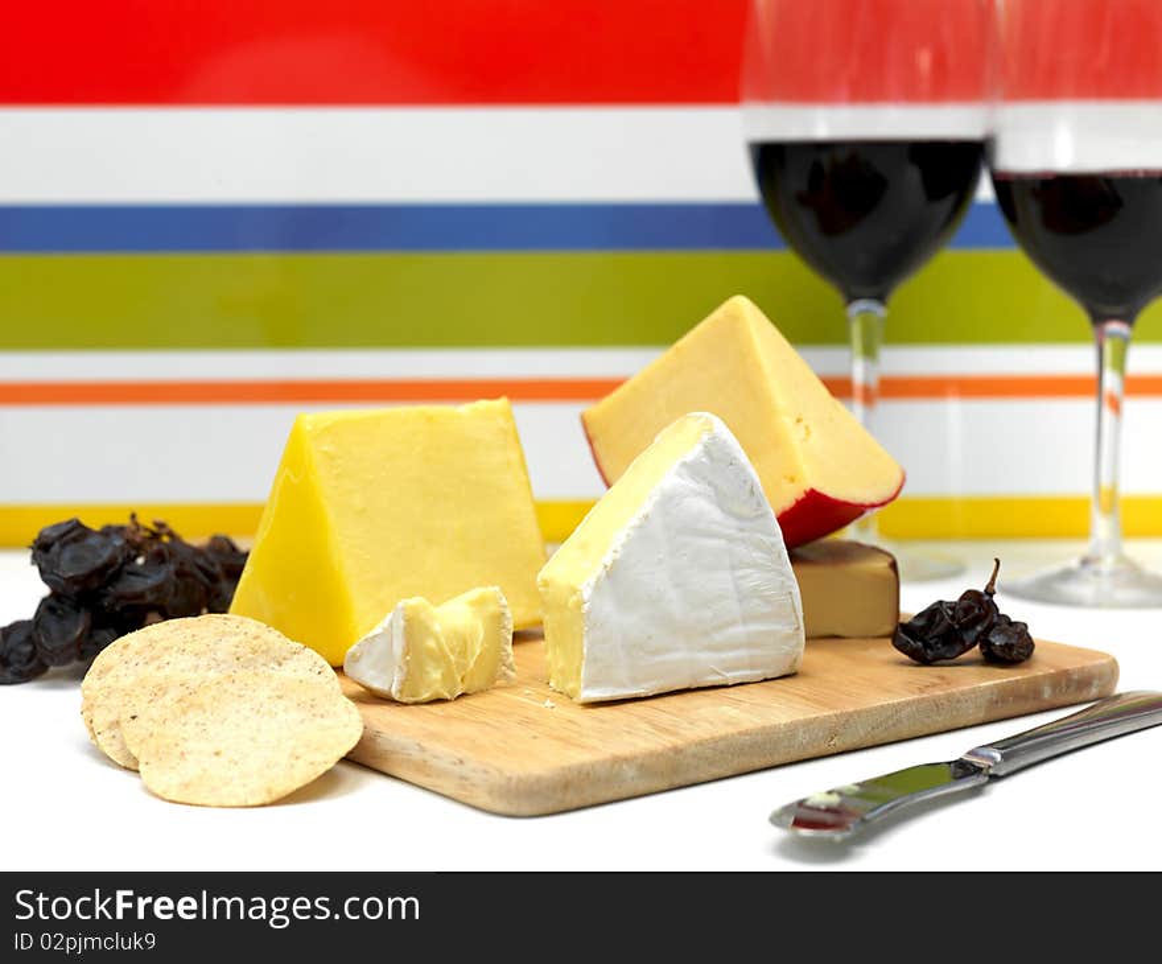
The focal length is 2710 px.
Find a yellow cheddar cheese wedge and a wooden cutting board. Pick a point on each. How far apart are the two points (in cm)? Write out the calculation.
Yellow cheddar cheese wedge: pixel (391, 520), depth ≈ 81.1 cm
Wooden cutting board: pixel (701, 726), depth ≈ 72.4 cm
Gap across the image ≈ 10.4 cm
Depth gap = 81.1 - 72.4 = 8.7 cm
Straight-line distance = √(gap across the image² + depth gap²) = √(10.4² + 8.7²) = 13.6 cm
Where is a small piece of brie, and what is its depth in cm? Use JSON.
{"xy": [437, 649], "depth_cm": 75.4}
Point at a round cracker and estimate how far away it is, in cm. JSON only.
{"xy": [181, 668], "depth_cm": 74.3}
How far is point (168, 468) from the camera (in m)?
1.108
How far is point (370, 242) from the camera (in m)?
1.100
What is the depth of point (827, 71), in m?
0.960
